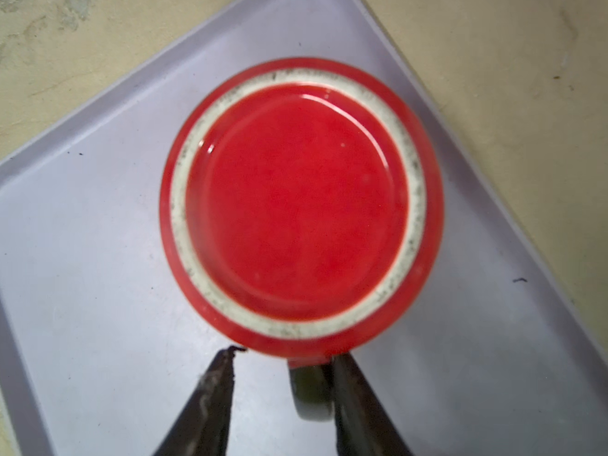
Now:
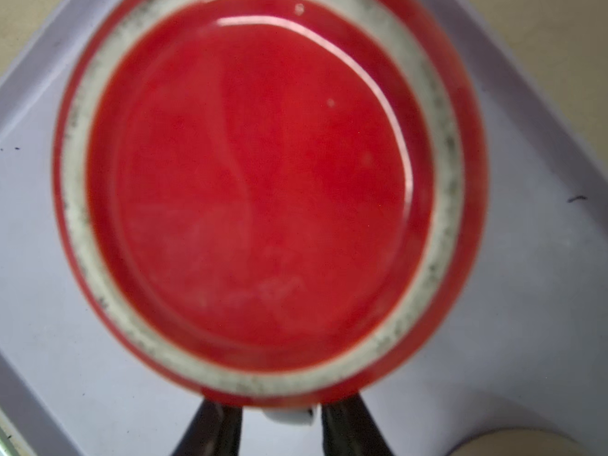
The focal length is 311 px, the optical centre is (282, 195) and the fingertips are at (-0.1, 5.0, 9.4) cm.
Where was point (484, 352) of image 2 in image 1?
[433, 407]
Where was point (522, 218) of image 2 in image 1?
[475, 289]
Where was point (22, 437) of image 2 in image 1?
[7, 415]
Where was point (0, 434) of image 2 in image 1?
out of view
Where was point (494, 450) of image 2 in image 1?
out of view
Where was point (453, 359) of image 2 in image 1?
[408, 408]
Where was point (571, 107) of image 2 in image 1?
[518, 206]
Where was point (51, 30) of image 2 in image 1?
[135, 76]
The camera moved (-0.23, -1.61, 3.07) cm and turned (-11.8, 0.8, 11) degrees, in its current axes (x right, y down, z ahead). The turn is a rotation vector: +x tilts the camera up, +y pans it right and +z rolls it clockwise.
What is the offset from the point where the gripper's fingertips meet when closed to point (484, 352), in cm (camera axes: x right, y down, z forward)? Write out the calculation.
Match in image 1: (433, 407)
Lens distortion: small
With the camera's turn undone = (433, 407) rotated by (11.8, -0.8, -11) degrees = (441, 295)
Parallax in y = 295 - 352 = -57 px
Pixels from centre = 295 - 195 = 100 px
Depth = (focal length * move down - pixels from centre * move ahead) / parallax = (311 * (-1.61) - 100 * 3.07) / (-57) = (-500.71 - 307) / (-57) = -807.71 / (-57) = 14.2 cm
Right of the camera: about 9.2 cm
Down from the camera: about 6.7 cm
Offset = (right, down, depth) - fingertips = (9.2, 6.7, 14.2) - (-0.1, 5.0, 9.4) = (9.3, 1.7, 4.8) cm
Between the fingers? no
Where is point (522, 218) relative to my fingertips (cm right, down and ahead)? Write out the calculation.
Match in image 1: (475, 289)
Lens distortion: small
With the camera's turn undone = (475, 289) rotated by (11.8, -0.8, -11) degrees = (472, 186)
Parallax in x = 472 - 522 = -50 px
Pixels from centre = 472 - 282 = 190 px
Depth = (focal length * move right - pixels from centre * move ahead) / parallax = (311 * (-0.23) - 190 * 3.07) / (-50) = (-71.53 - 583.3) / (-50) = -654.83 / (-50) = 13.1 cm
Right of the camera = (x - centre x) * depth / focal length = (522 - 282) * 13.1 / 311 = 10.1 cm
Down from the camera = (y - centre y) * depth / focal length = (218 - 195) * 13.1 / 311 = 1.0 cm
Offset = (right, down, depth) - fingertips = (10.1, 1.0, 13.1) - (-0.1, 5.0, 9.4) = (10.2, -4.0, 3.7) cm
Between the fingers? no
